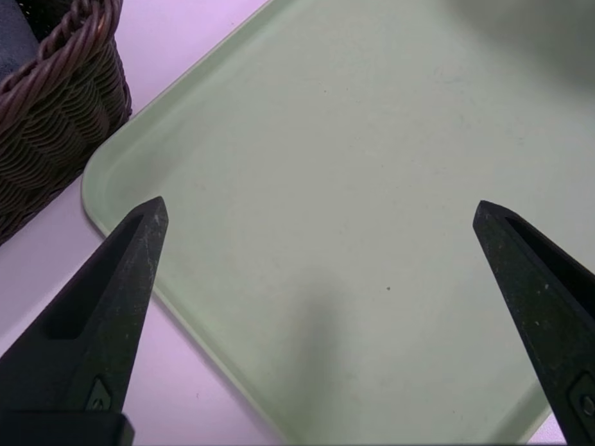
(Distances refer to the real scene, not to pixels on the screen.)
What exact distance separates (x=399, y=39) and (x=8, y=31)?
230 mm

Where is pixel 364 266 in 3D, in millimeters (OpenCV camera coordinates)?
(36, 23, 224)

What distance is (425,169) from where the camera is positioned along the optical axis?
9.37 inches

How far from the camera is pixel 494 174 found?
23.3 cm

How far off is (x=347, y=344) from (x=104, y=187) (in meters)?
0.17

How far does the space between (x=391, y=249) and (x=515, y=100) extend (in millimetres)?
119

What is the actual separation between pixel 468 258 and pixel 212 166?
0.16 metres

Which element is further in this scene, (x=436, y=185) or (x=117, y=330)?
(x=436, y=185)

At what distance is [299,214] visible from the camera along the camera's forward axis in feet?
0.78

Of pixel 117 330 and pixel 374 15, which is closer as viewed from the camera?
pixel 117 330

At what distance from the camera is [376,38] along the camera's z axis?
10.68 inches

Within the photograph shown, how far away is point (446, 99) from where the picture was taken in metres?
0.25

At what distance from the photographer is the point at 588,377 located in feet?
0.25

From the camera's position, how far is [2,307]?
0.788ft

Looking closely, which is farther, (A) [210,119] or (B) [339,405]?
(A) [210,119]

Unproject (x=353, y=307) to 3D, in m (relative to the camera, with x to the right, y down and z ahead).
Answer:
(0.029, 0.044, 0.217)

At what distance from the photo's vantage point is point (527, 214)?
0.733 ft

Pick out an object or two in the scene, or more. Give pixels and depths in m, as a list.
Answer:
- brown basket [6, 153]: 0.190 m
